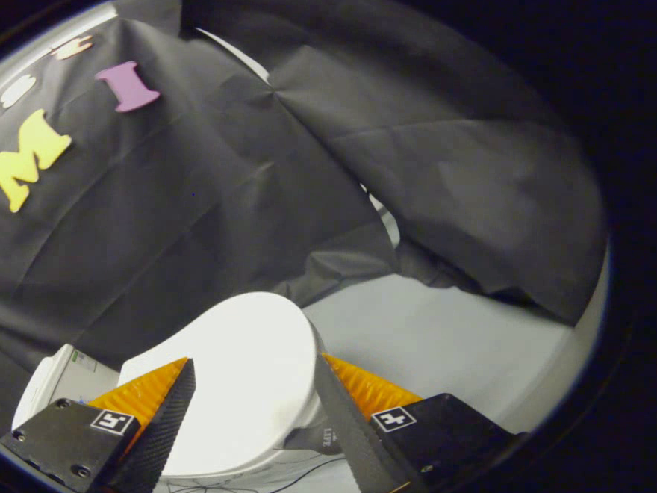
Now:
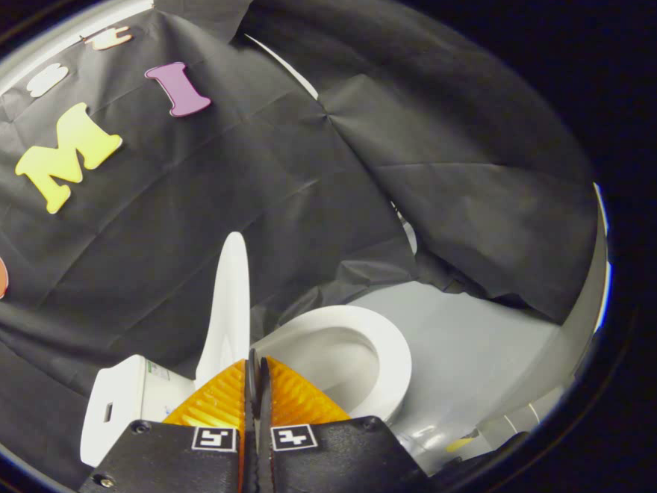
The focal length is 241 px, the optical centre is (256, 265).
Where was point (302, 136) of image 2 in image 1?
[251, 117]
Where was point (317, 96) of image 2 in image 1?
[267, 76]
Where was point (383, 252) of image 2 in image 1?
[357, 242]
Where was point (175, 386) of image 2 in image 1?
[100, 376]
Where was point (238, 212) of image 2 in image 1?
[190, 202]
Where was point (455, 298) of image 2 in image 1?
[443, 294]
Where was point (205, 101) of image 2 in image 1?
[154, 94]
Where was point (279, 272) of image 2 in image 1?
[239, 265]
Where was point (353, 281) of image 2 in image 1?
[324, 276]
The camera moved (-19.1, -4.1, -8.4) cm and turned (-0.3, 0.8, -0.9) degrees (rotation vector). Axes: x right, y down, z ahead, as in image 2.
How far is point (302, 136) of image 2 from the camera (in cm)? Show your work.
Match in image 1: (251, 117)
Lens distortion: too large to triangulate
Depth ≈ 76.4 cm
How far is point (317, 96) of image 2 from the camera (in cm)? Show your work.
Match in image 1: (267, 76)
Lens distortion: too large to triangulate
Depth ≈ 65.0 cm
